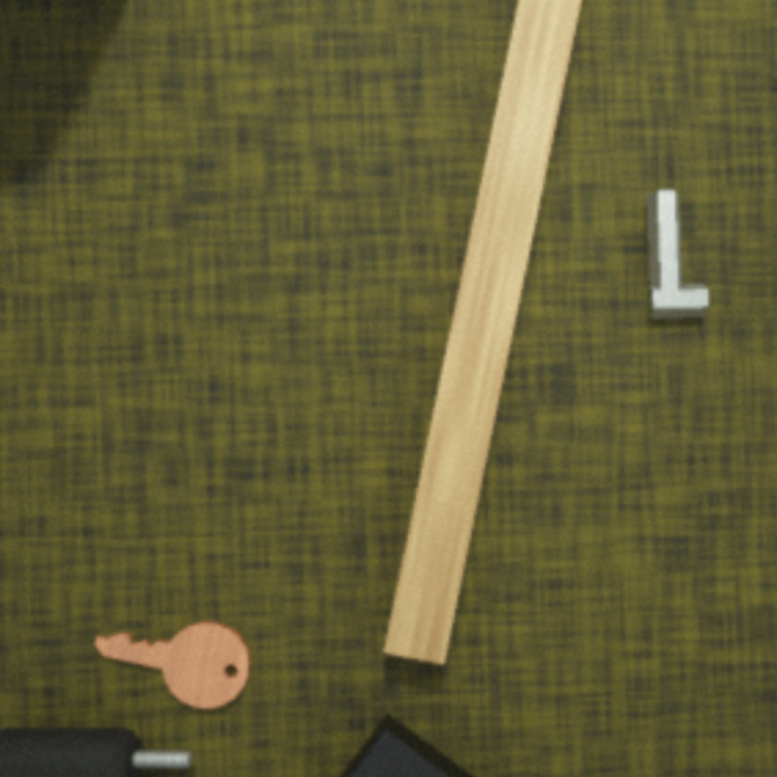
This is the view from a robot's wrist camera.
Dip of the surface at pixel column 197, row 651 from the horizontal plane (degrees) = 0
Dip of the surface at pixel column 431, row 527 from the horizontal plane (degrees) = 0
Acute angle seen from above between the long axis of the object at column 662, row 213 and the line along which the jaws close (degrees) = 87
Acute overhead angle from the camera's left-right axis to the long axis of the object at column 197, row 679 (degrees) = 7
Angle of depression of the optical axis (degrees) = 85
